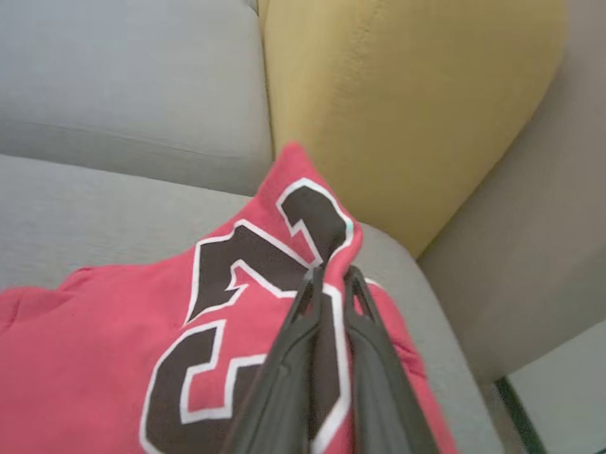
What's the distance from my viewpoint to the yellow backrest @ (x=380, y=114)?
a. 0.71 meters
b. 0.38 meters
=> b
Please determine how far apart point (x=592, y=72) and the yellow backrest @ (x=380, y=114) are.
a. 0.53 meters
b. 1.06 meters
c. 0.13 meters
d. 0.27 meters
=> d
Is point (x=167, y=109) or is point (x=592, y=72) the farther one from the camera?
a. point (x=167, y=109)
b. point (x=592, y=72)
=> a
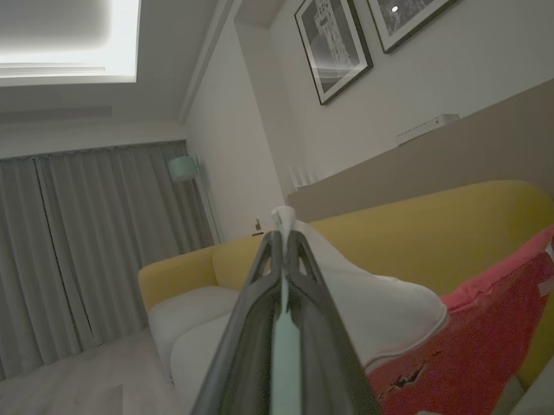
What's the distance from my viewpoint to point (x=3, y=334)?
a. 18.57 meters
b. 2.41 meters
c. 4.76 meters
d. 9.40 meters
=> b
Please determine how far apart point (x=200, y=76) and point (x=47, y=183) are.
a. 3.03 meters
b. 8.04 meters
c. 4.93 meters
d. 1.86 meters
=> d
